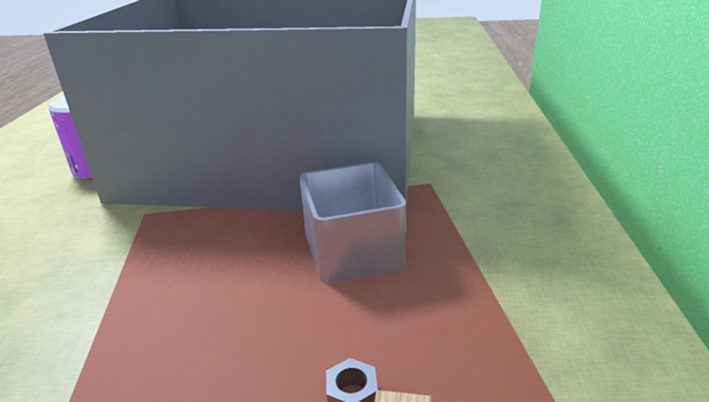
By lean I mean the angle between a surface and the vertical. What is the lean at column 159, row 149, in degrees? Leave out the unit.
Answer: 0
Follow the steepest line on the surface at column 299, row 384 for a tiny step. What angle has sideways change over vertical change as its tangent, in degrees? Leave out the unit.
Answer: 90
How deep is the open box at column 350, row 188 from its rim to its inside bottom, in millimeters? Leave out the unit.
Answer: 72
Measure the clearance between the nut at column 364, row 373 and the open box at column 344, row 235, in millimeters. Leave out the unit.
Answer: 121
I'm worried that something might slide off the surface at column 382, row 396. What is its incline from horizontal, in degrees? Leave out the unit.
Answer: 1
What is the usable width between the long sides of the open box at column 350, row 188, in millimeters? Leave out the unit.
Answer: 85
